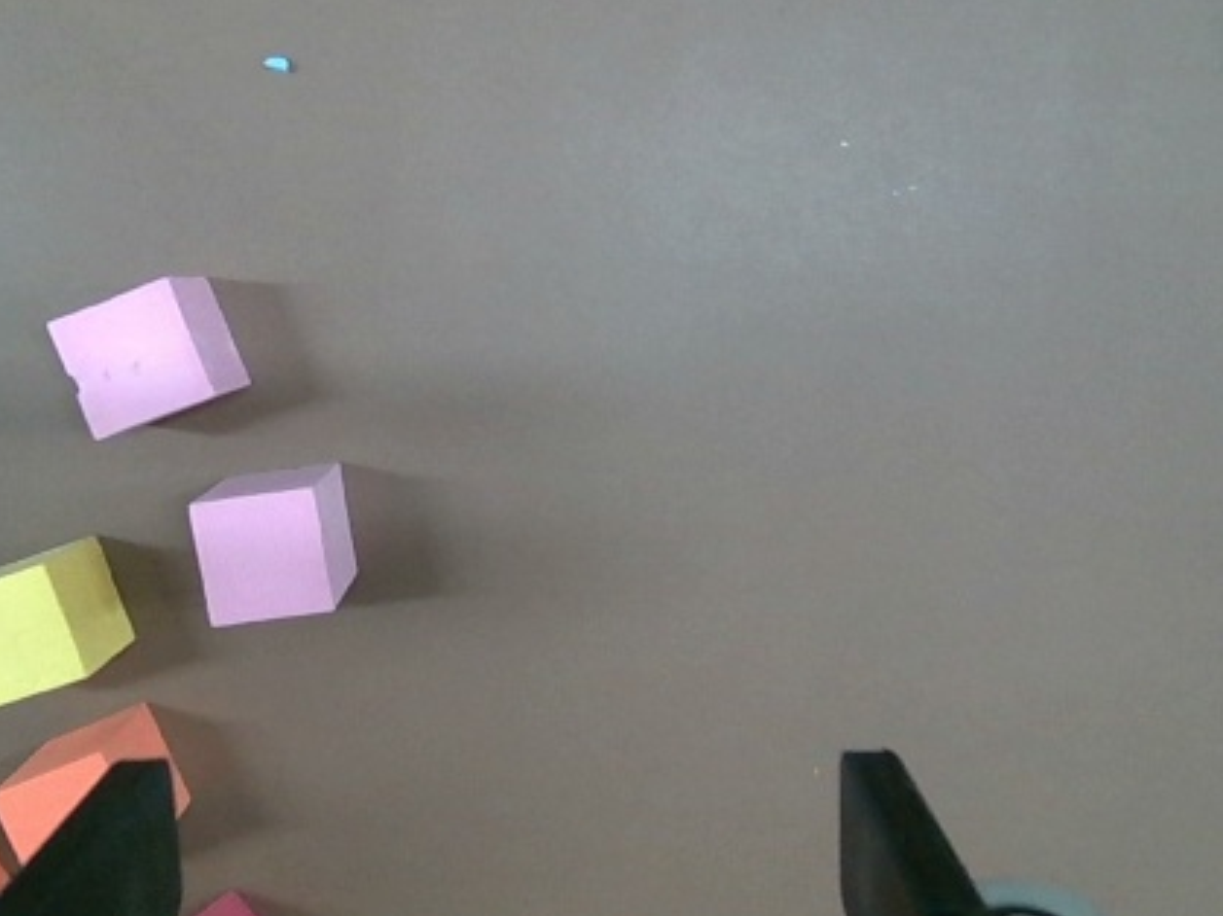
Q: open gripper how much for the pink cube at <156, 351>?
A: Looks like 75 millimetres.
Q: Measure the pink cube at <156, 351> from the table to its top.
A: Its top is 58 millimetres up.
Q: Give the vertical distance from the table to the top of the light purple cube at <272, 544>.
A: It reaches 63 millimetres.
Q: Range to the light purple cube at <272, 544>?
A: About 524 millimetres.
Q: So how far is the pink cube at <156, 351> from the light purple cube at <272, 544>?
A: Roughly 104 millimetres.
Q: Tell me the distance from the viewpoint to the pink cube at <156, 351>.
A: 522 millimetres.
